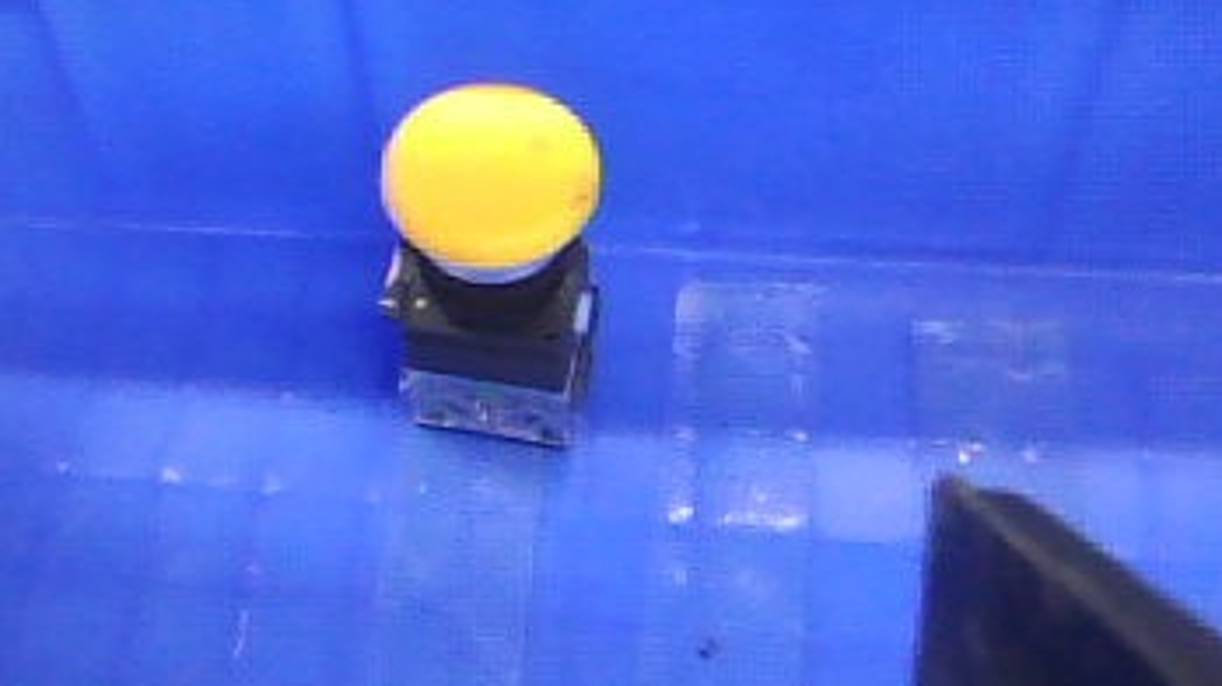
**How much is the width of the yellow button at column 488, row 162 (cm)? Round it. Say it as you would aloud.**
Four centimetres.

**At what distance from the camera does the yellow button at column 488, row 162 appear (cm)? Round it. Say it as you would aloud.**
Thirty centimetres.

